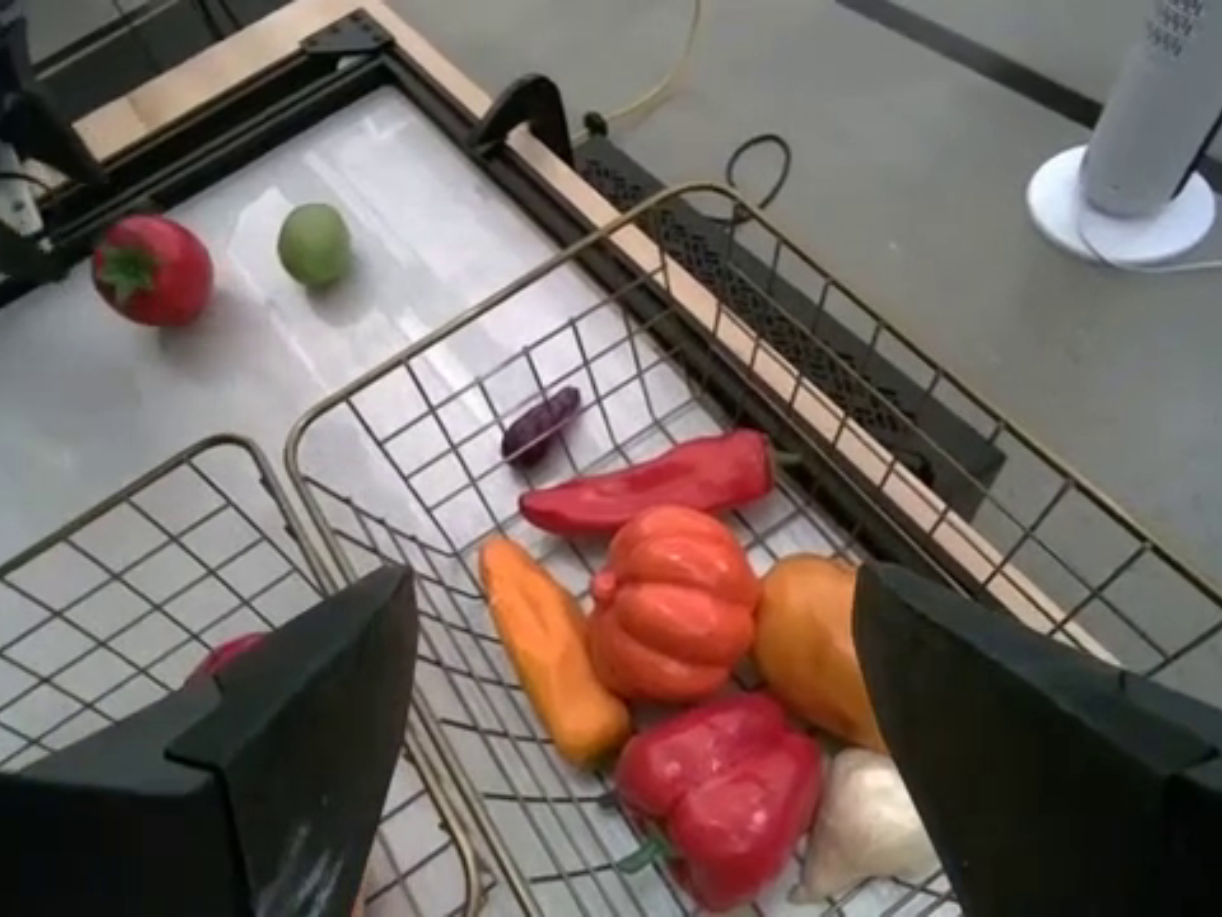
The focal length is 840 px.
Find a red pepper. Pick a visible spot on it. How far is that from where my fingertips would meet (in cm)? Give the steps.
Where the fingertips would meet: pixel (642, 606), depth ~ 10.9 cm
Red pepper: pixel (716, 767), depth ~ 30.7 cm
Forward = object depth - fingertip depth = 30.7 - 10.9 = 19.8 cm
Right of the fingertips ~ 4.7 cm
Down from the fingertips ~ 9.3 cm
Total distance = sqrt(forward**2 + right**2 + down**2) = sqrt(19.8**2 + 4.7**2 + 9.3**2) = 22.4 cm
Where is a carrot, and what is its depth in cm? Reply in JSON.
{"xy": [581, 711], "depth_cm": 35.5}
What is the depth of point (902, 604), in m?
0.098
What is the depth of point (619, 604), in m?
0.340
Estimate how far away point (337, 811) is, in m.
0.085
